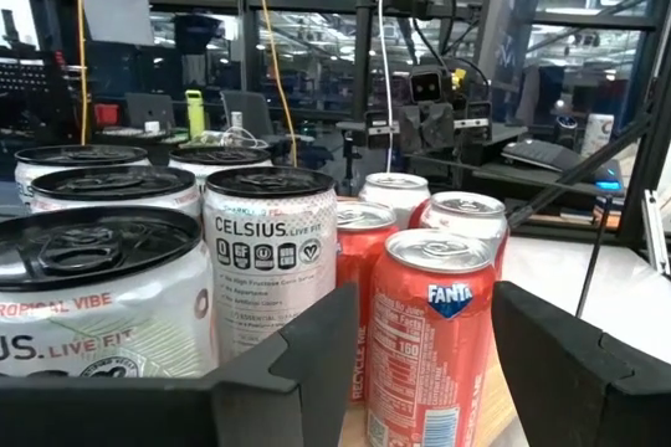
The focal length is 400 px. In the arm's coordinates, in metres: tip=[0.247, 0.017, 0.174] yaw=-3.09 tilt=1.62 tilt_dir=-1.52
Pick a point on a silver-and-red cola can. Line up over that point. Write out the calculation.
Silver-and-red cola can: pixel (466, 212)
Where the gripper would land: (423, 297)
Error right in the image ≈ 0.045 m
Error up in the image ≈ 0.164 m
Image right, in the arm's axes = (cos(yaw), sin(yaw)) = (cos(-3.09), sin(-3.09)) = (-0.999, -0.052)
Image up, in the arm's axes = (-sin(yaw), cos(yaw)) = (0.052, -0.999)
Move = error right × image right + error up × image up = 0.045 × (-0.999, -0.052) + 0.164 × (0.052, -0.999) = (-0.036, -0.166) m
Target = tip + move = (0.247, 0.017) + (-0.036, -0.166) = (0.211, -0.149) m
Length of the move = √((-0.036)² + (-0.166)²) = 0.170 m
Lined up already (within 0.02 m)? 0.170 ≥ 0.02, so no
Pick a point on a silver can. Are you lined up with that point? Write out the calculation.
Silver can: pixel (267, 204)
Where the gripper would land: (423, 297)
Error right in the image ≈ -0.057 m
Error up in the image ≈ 0.050 m
Image right, in the arm's axes = (cos(yaw), sin(yaw)) = (cos(-3.09), sin(-3.09)) = (-0.999, -0.052)
Image up, in the arm's axes = (-sin(yaw), cos(yaw)) = (0.052, -0.999)
Move = error right × image right + error up × image up = -0.057 × (-0.999, -0.052) + 0.050 × (0.052, -0.999) = (0.060, -0.047) m
Target = tip + move = (0.247, 0.017) + (0.060, -0.047) = (0.307, -0.030) m
Length of the move = √(0.060² + (-0.047)²) = 0.076 m
Lined up (within 0.02 m)? 0.076 ≥ 0.02, so no
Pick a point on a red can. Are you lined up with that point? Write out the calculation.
Red can: pixel (434, 277)
Where the gripper would land: (423, 297)
Error right in the image ≈ 0.012 m
Error up in the image ≈ 0.067 m
Image right, in the arm's axes = (cos(yaw), sin(yaw)) = (cos(-3.09), sin(-3.09)) = (-0.999, -0.052)
Image up, in the arm's axes = (-sin(yaw), cos(yaw)) = (0.052, -0.999)
Move = error right × image right + error up × image up = 0.012 × (-0.999, -0.052) + 0.067 × (0.052, -0.999) = (-0.009, -0.068) m
Target = tip + move = (0.247, 0.017) + (-0.009, -0.068) = (0.238, -0.051) m
Length of the move = √((-0.009)² + (-0.068)²) = 0.069 m
Lined up (within 0.02 m)? 0.069 ≥ 0.02, so no
